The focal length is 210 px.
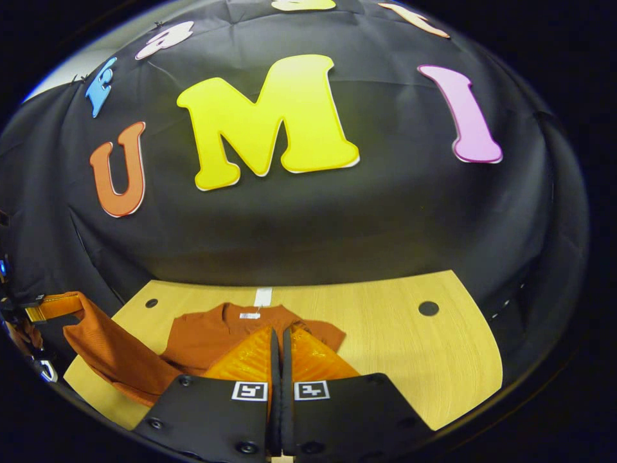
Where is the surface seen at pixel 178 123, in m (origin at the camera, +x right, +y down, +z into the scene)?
(-0.296, -0.300, 0.351)

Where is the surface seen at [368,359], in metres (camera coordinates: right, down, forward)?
(0.126, 0.275, 0.312)

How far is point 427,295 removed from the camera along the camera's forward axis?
449mm

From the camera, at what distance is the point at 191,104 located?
0.329m

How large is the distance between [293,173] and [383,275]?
1.245 ft

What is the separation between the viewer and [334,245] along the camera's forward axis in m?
0.475

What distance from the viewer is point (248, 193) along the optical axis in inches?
16.50

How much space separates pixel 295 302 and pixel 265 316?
0.293 ft

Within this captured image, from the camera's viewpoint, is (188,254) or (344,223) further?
(188,254)

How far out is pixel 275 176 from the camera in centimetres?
40.1

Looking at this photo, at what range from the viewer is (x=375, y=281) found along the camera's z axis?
542mm

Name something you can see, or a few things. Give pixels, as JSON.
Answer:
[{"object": "table", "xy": [435, 361]}]

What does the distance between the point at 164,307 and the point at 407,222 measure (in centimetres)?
73.9

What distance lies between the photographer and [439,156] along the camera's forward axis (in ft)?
1.156

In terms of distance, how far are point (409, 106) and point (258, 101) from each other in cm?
31.5

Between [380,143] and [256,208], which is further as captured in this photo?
[256,208]

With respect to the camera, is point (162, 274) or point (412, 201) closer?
point (412, 201)

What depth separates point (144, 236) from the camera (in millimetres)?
474
